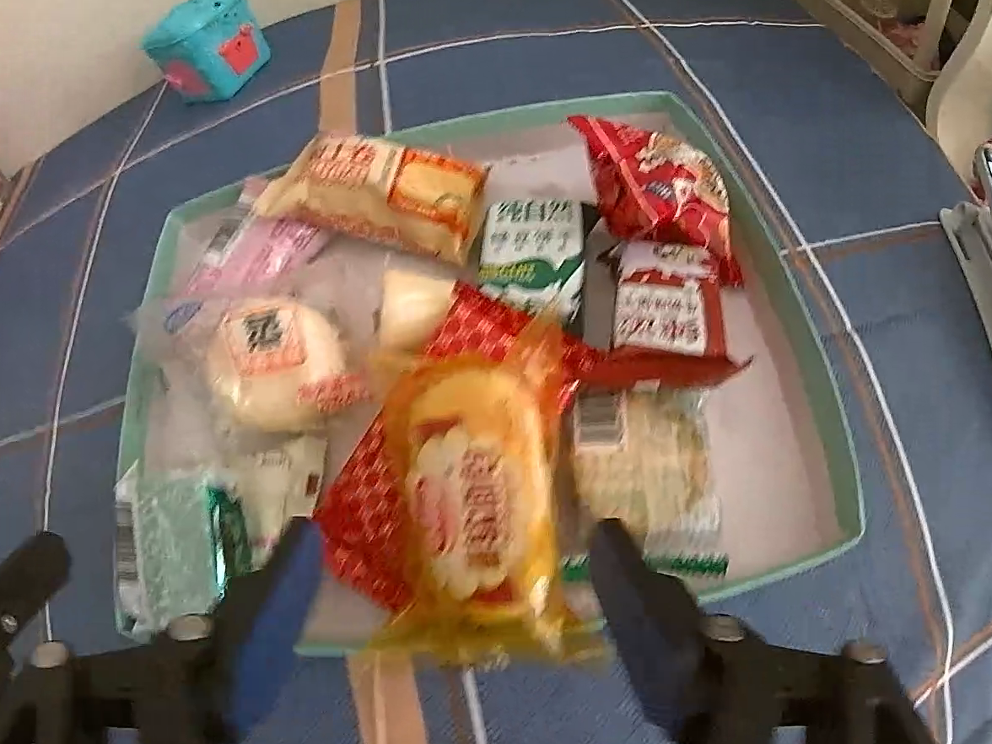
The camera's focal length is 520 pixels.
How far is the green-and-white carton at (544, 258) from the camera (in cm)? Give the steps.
Actual size ≈ 4.1 cm
Edges: (480, 253), (583, 261)
Size in the image = √((583 − 480)² + (261 − 253)²) = 103 px
Depth = focal length × actual size ÷ size in the image = 520 × 4.1 ÷ 103 = 20.7 cm
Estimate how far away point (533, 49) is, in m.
0.30
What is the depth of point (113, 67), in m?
0.39
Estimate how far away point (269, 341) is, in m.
0.18
